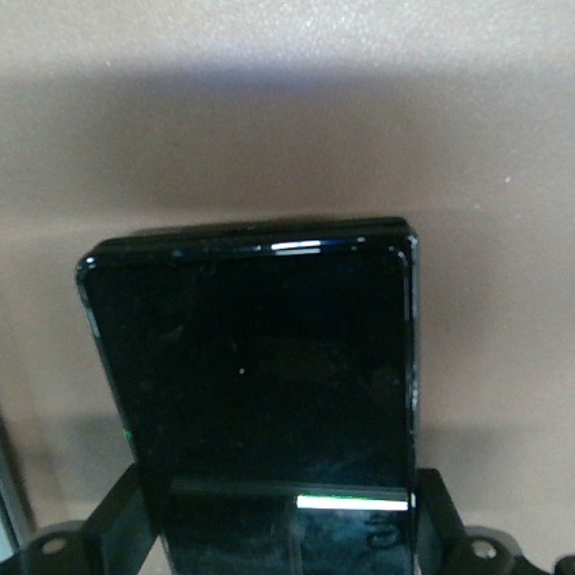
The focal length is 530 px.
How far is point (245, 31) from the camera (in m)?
0.110
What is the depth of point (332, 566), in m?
0.144
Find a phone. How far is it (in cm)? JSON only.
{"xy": [256, 341], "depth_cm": 11.7}
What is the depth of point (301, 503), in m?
0.135
